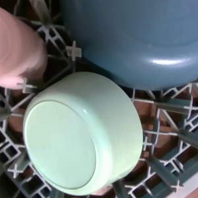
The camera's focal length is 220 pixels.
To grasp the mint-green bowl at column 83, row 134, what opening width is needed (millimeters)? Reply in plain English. The mint-green bowl at column 83, row 134 has a width of 108 mm.
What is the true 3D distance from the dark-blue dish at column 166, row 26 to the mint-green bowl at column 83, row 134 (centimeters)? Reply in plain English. A straight line from the dark-blue dish at column 166, row 26 to the mint-green bowl at column 83, row 134 would be 11.6 cm long.
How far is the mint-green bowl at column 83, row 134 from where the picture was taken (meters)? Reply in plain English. Measured from the camera, the mint-green bowl at column 83, row 134 is 0.169 m away.
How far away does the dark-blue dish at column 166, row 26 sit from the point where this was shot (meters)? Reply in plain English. The estimated depth of the dark-blue dish at column 166, row 26 from the camera is 0.185 m.
